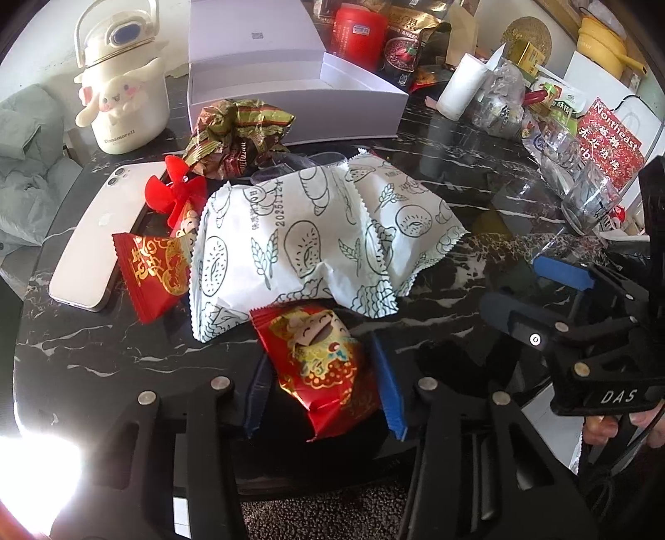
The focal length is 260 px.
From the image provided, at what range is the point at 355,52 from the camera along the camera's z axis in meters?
0.350

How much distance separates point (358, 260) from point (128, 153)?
0.919 ft

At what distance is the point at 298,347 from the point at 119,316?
4.62 inches

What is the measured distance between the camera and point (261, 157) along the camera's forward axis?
0.179 m

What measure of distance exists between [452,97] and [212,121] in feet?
1.334

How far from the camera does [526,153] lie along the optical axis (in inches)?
15.25

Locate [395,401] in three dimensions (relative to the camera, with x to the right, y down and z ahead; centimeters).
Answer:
(2.2, 4.2, 6.9)

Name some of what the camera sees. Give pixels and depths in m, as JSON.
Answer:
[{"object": "open white box", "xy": [299, 104], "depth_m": 0.192}, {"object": "red snack packet", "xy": [322, 361], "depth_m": 0.098}]

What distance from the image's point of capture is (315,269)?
0.109m

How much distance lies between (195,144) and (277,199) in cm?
10.0

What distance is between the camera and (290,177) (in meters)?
0.117

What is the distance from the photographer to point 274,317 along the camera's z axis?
10.8 cm

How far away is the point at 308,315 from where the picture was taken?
0.357 feet

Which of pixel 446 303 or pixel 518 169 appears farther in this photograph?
pixel 518 169

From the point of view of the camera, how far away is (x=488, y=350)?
14.0 centimetres

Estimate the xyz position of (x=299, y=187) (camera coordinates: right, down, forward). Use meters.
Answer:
(-0.012, -0.038, 0.117)

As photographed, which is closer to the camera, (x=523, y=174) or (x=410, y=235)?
(x=410, y=235)

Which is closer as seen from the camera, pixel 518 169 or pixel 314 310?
pixel 314 310
